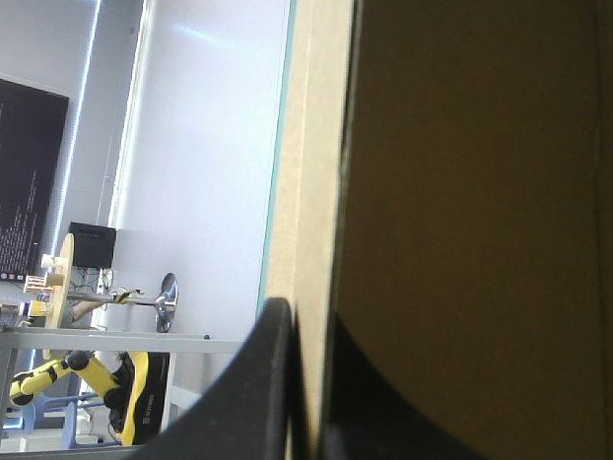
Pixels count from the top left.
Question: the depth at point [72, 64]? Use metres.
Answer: Approximately 3.4 meters.

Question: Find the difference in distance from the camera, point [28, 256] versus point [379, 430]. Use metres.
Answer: Approximately 3.1 meters.

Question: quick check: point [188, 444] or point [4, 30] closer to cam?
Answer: Point [188, 444].

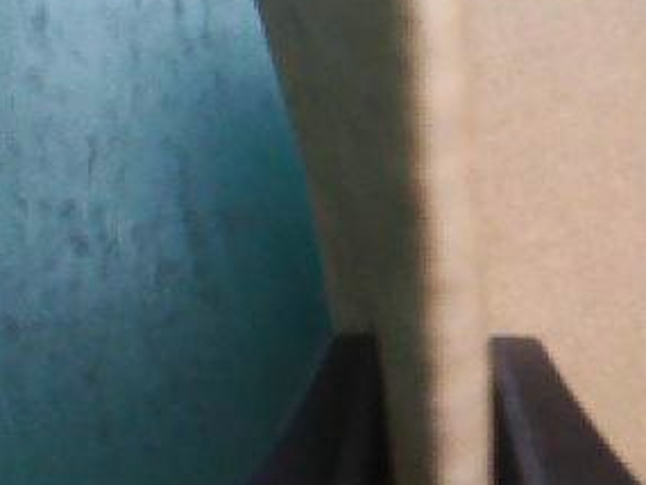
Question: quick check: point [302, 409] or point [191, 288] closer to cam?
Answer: Point [302, 409].

